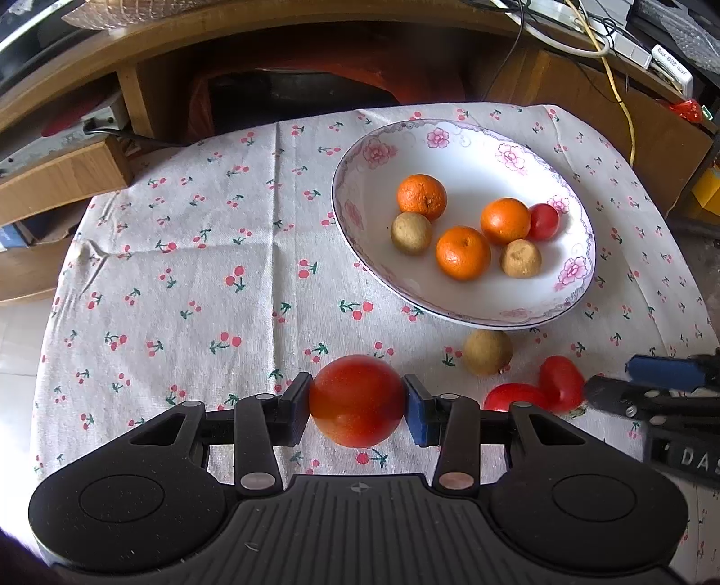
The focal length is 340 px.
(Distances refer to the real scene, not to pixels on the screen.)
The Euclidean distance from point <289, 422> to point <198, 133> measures 31.8 cm.
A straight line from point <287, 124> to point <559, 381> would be 30.2 cm long.
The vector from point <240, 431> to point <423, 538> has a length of 5.3 cm.
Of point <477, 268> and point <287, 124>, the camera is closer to point <477, 268>.
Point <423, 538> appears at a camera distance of 4.6 cm.
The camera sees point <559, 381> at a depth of 15.7 cm.
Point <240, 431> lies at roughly 7.9 cm from the camera.
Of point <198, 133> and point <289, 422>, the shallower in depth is point <289, 422>.
